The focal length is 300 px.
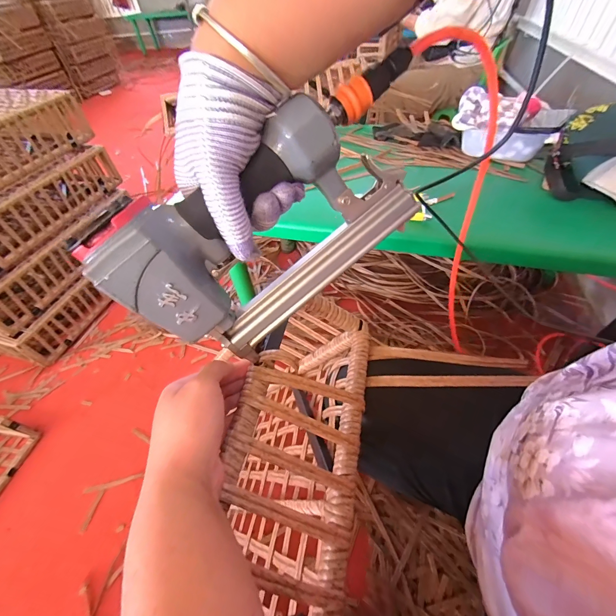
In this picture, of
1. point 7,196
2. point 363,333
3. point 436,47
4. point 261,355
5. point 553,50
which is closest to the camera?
point 261,355

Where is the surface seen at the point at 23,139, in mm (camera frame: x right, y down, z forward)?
(-857, -506, 889)

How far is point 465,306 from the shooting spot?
1.022 meters

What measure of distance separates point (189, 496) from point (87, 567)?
3.037ft

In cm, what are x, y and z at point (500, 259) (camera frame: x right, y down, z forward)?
(35.6, -8.9, 54.8)

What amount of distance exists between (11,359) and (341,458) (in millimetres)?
1402

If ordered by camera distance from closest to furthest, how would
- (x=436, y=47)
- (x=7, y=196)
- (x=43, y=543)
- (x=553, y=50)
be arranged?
1. (x=43, y=543)
2. (x=7, y=196)
3. (x=553, y=50)
4. (x=436, y=47)

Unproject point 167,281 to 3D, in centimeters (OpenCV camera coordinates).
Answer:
(-9.7, -1.8, 20.5)

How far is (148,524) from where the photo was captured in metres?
0.156

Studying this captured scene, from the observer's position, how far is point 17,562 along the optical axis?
753 millimetres

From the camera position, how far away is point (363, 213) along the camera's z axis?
0.258 metres

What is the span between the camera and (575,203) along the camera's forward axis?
58.5cm

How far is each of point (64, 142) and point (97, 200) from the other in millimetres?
197

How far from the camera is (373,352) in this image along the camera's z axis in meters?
0.387

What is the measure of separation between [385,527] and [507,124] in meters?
0.954

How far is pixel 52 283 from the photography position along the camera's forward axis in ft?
3.409

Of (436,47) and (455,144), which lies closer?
(455,144)

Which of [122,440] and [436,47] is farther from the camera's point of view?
[436,47]

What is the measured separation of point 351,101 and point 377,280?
95.8 cm

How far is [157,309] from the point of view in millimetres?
211

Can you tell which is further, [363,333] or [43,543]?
[43,543]

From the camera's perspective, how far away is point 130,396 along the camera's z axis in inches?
40.12

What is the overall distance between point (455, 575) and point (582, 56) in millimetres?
1490
